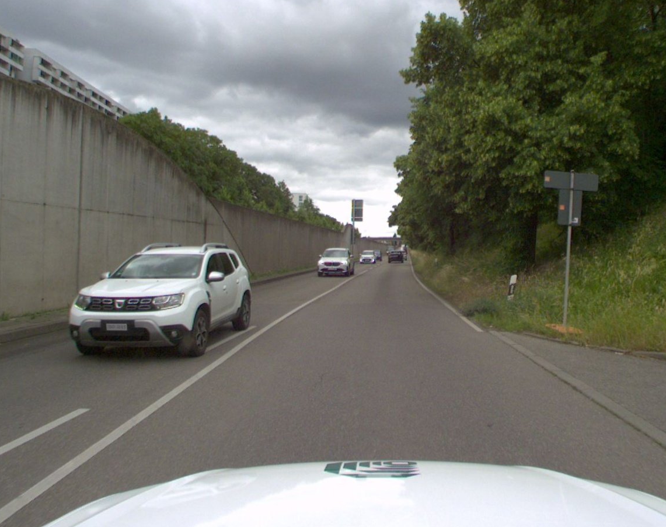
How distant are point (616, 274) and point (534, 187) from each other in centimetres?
306

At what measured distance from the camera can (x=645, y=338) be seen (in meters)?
8.38

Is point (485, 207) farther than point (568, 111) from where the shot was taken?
Yes

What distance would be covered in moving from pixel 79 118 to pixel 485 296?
35.6 feet

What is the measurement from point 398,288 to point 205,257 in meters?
12.2

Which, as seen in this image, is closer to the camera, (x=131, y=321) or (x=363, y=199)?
(x=131, y=321)

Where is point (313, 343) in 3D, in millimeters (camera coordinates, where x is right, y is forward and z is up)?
(-284, 9297, -1273)

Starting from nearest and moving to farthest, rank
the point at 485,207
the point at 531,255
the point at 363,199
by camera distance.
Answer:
the point at 485,207, the point at 531,255, the point at 363,199

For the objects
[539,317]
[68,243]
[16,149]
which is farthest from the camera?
[68,243]

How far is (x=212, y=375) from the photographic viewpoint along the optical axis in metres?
7.05

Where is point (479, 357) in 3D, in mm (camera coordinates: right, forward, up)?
(2085, 7888, -1299)

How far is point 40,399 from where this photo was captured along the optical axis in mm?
5999

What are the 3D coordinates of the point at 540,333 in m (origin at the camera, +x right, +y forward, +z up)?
(3.70, 9.83, -1.22)

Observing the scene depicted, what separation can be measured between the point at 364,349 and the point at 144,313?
3.26 meters

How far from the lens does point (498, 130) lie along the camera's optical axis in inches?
566

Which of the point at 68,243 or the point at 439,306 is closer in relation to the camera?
the point at 68,243

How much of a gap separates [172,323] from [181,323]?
5.1 inches

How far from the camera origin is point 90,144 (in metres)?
13.7

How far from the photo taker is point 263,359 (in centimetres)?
799

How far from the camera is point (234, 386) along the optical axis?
6.43 metres

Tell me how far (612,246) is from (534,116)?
13.1ft

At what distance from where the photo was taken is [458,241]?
37891mm

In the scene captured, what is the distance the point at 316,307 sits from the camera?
15085 mm
